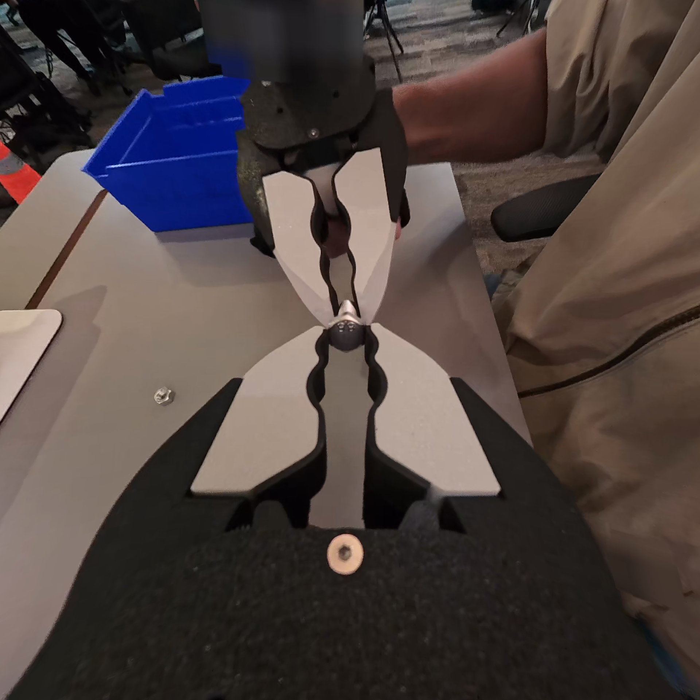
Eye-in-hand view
Seen from the camera, the spot at pixel <159, 127> lies further off than the spot at pixel <9, 504> by about 19.7 cm.
Of the spot at pixel <23, 614> and the spot at pixel <401, 50>, the camera is closer to the spot at pixel <23, 614>.
The depth of the spot at pixel <200, 387> is 30.9 cm.
